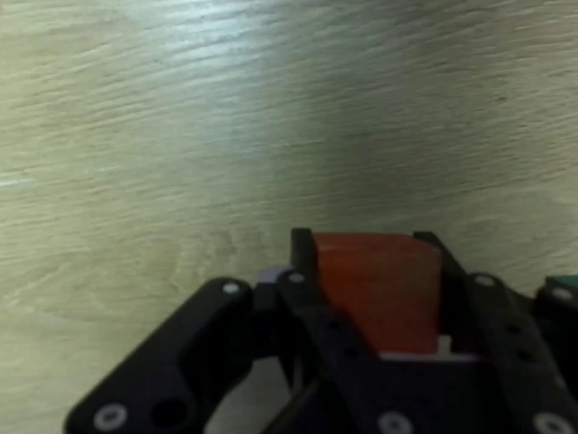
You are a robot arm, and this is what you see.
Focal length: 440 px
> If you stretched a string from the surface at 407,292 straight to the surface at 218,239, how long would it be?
about 11.1 centimeters
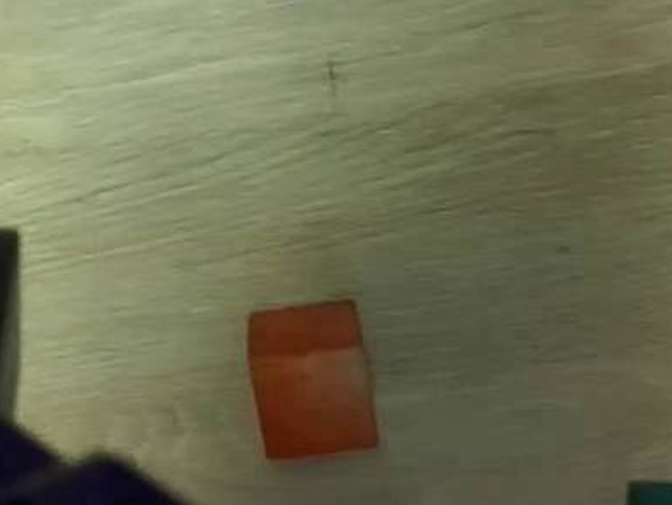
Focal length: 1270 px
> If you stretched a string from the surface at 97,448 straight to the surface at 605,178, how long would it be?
about 20.6 centimeters
